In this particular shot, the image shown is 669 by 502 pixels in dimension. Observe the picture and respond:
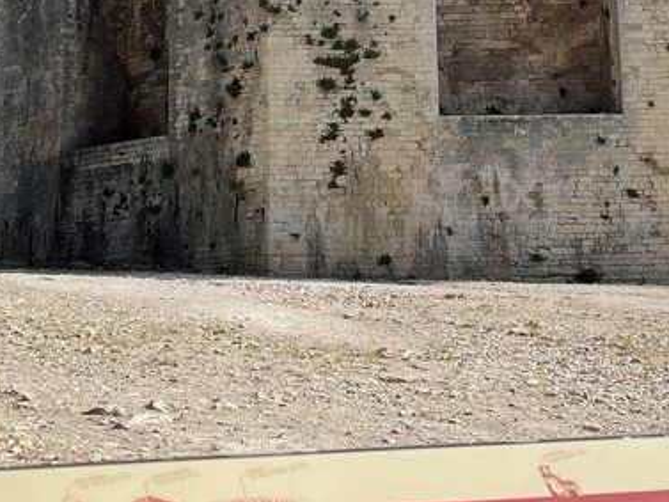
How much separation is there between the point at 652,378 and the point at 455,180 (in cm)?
670

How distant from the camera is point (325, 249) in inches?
532

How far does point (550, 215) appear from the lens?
13836 mm

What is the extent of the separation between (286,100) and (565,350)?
244 inches

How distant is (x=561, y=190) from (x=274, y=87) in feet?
11.1

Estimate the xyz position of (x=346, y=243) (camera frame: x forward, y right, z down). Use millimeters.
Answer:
(13582, 143, -91)

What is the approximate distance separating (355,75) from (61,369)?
7286mm

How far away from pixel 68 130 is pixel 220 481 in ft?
46.4

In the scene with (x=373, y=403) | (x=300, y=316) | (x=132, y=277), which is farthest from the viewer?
(x=132, y=277)

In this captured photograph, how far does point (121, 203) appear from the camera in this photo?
1518 cm

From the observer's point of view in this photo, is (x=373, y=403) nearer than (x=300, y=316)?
Yes

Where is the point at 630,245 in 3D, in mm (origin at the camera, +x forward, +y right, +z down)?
(13878, 3297, -70)

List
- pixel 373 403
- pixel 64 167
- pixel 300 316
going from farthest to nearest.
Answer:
pixel 64 167 > pixel 300 316 > pixel 373 403

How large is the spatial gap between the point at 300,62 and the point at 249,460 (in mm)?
11397

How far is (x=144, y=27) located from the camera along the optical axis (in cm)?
1685

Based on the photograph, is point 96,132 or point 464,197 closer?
point 464,197

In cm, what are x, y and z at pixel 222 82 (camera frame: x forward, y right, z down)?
(1409, -126, -191)

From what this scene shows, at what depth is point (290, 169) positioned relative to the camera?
13.6m

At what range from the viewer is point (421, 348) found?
825cm

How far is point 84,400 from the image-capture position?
20.9 ft

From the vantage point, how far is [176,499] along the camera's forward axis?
2.42 metres

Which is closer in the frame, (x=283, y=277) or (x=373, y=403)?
(x=373, y=403)

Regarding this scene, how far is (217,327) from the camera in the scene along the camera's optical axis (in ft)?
28.2
